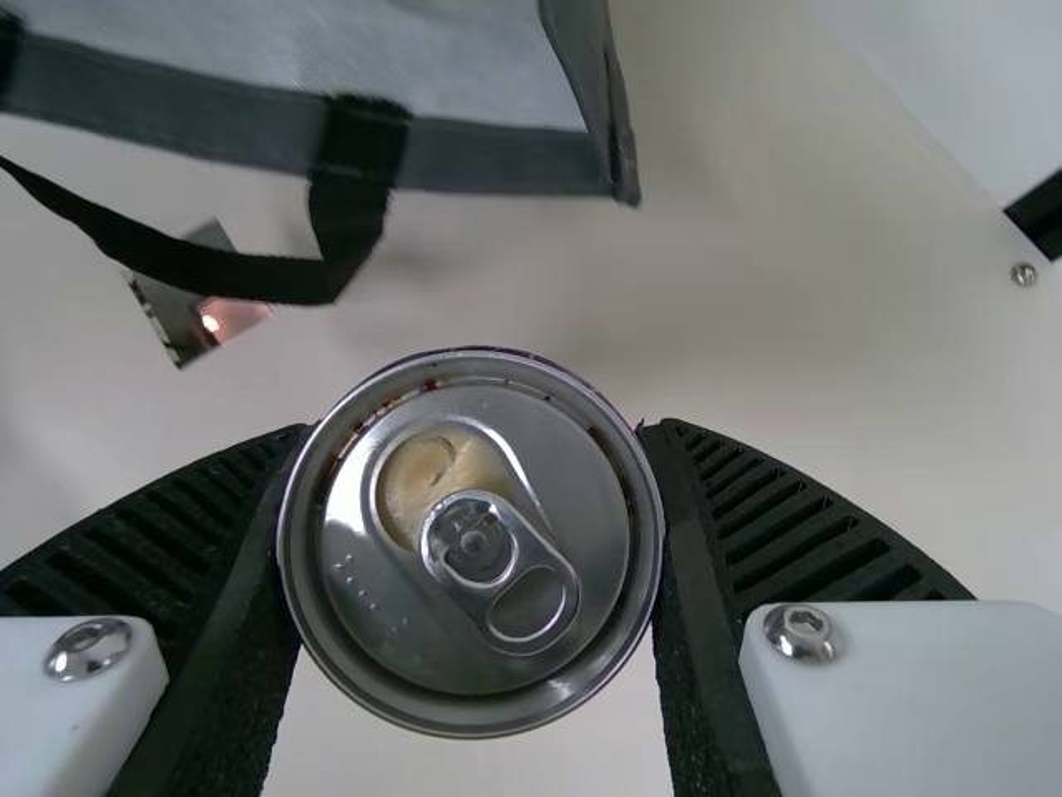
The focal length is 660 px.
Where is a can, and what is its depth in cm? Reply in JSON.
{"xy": [470, 532], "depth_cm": 9.0}
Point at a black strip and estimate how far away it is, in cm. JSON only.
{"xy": [1037, 211], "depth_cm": 35.5}
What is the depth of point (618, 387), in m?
0.349
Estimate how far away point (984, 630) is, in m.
0.063
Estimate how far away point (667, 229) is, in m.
0.369
